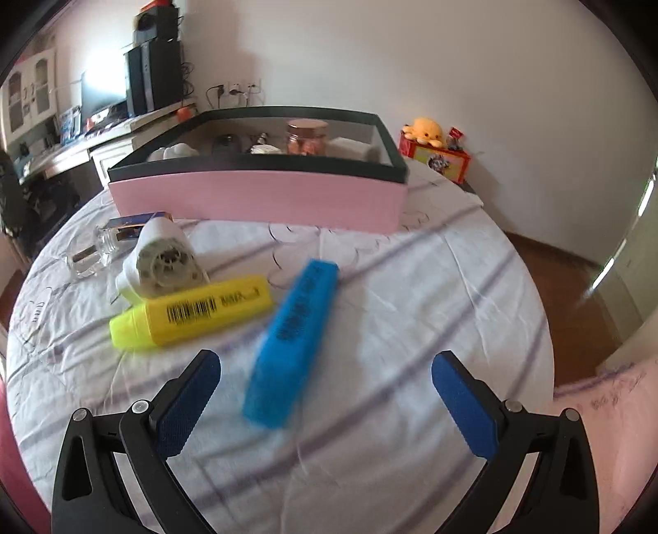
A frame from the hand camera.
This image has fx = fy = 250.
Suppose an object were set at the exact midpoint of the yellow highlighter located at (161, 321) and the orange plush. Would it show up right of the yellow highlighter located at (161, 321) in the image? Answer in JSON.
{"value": "yes"}
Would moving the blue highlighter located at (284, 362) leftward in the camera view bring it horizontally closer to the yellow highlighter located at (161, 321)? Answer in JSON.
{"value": "yes"}
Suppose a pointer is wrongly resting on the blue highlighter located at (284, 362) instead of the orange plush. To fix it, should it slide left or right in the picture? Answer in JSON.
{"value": "right"}
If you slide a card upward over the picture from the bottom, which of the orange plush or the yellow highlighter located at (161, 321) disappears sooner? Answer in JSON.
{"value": "the yellow highlighter"}
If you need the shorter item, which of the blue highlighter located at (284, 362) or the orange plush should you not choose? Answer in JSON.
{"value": "the orange plush"}
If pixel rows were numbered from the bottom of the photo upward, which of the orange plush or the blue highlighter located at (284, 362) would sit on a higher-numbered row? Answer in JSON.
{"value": "the orange plush"}
